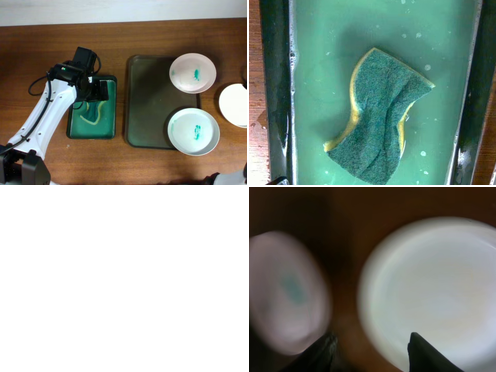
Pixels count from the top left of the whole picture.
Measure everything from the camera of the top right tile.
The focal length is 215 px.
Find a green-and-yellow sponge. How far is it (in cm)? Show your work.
Pixel: (378, 118)
Endpoints: (350, 173), (402, 61)
Apparent size = sqrt((402 - 350)**2 + (173 - 61)**2) = 123 px
True size ~ 11.8 cm
Depth = focal length * true size / apparent size = 215 * 11.8 / 123 = 20.6 cm
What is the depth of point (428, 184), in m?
0.245
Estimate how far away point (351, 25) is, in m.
0.199
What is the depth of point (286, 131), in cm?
21.0
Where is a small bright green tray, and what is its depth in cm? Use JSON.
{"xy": [312, 32], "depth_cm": 19.8}
